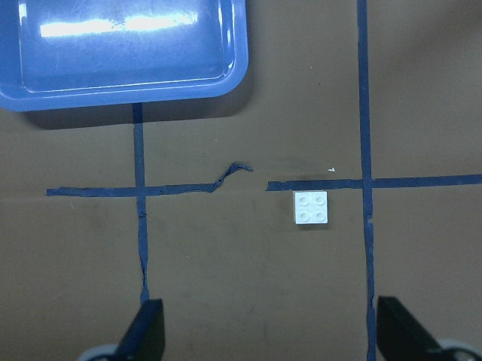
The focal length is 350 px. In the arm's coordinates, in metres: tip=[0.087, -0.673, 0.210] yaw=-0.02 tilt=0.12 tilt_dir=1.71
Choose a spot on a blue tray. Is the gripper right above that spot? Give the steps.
Blue tray: at (74, 53)
Spot straight below the gripper: (258, 241)
Offset right in the picture ≈ -0.193 m
Offset up in the picture ≈ 0.202 m
Picture right, in the arm's axes = (cos(yaw), sin(yaw)) = (cos(-0.02), sin(-0.02)) = (1.000, -0.020)
Picture up, in the arm's axes = (-sin(yaw), cos(yaw)) = (0.020, 1.000)
Move = offset right × picture right + offset up × picture up = -0.193 × (1.000, -0.020) + 0.202 × (0.020, 1.000) = (-0.189, 0.206) m
New position = tip + move = (0.087, -0.673) + (-0.189, 0.206) = (-0.102, -0.467) m
Length of the move = √((-0.189)² + 0.206²) = 0.280 m
Lined up (within 0.02 m)? 0.280 ≥ 0.02, so no
